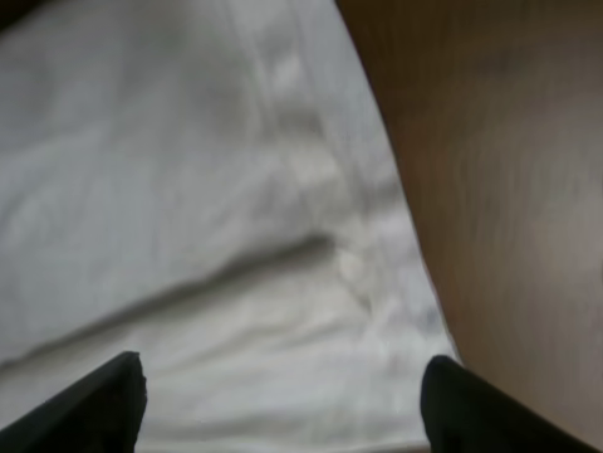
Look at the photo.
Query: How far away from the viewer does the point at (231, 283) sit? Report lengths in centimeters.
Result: Approx. 20.6 cm.
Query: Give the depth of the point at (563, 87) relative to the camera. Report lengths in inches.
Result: Approx. 5.8 in.
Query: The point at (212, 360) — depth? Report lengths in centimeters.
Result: Approx. 23.6 cm.
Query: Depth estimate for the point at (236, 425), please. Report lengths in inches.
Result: Approx. 10.4 in.
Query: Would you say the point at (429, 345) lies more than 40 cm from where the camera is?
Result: No.
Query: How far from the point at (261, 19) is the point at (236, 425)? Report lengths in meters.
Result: Approx. 0.239 m.
